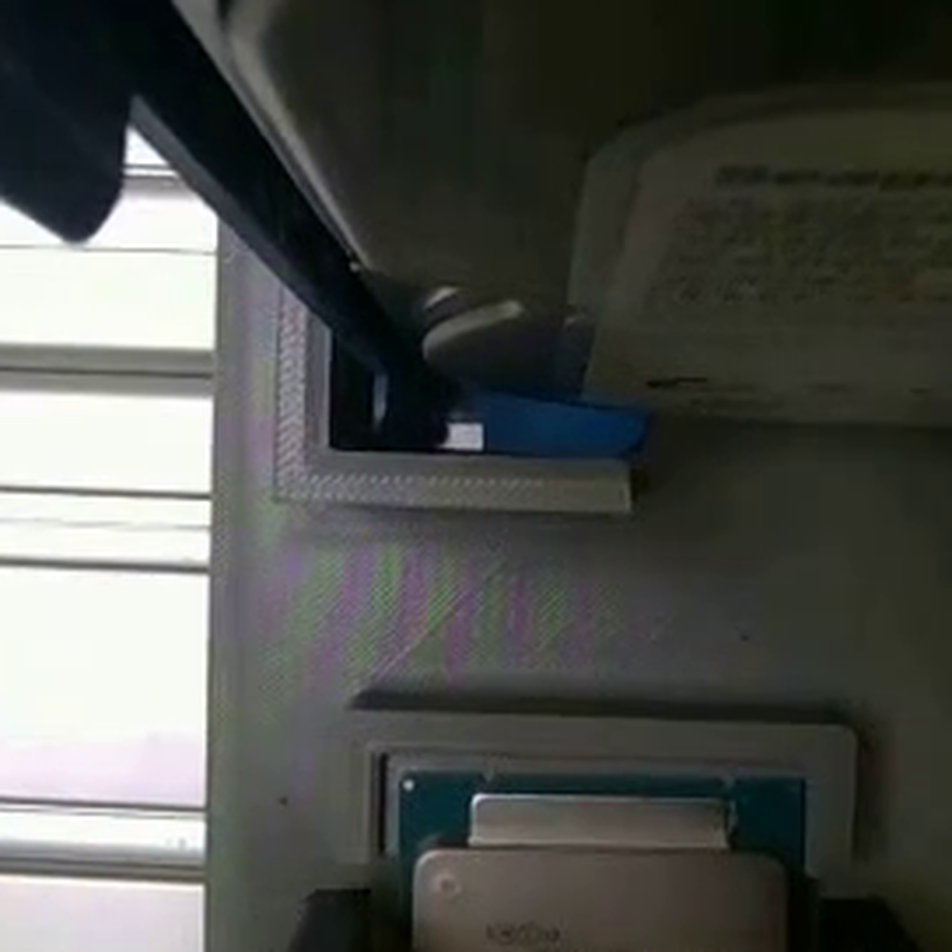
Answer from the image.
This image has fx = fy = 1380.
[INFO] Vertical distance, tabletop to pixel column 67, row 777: 0.0 centimetres.
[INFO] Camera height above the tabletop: 16.7 centimetres.
